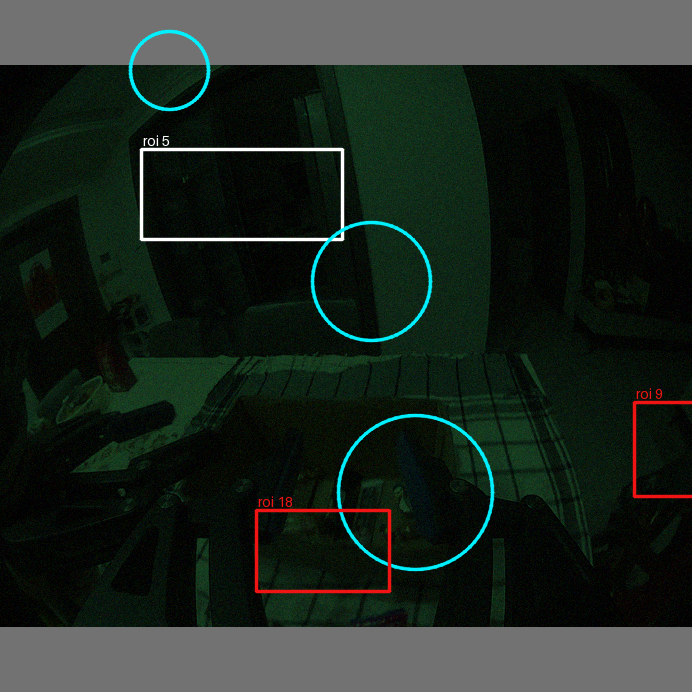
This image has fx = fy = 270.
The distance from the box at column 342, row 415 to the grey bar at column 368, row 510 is 12.6 centimeters.
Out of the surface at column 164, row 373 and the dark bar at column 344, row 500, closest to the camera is the dark bar at column 344, row 500.
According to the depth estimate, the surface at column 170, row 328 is 81.6 centimeters from the camera.
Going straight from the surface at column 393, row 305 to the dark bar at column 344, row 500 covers 115.9 centimeters.
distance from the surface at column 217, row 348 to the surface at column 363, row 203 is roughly 156.6 centimeters
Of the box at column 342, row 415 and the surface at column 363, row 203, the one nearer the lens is the box at column 342, row 415.
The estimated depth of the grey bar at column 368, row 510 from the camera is 28.5 centimeters.
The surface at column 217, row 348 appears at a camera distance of 196.2 centimeters.
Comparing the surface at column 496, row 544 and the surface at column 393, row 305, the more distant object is the surface at column 393, row 305.
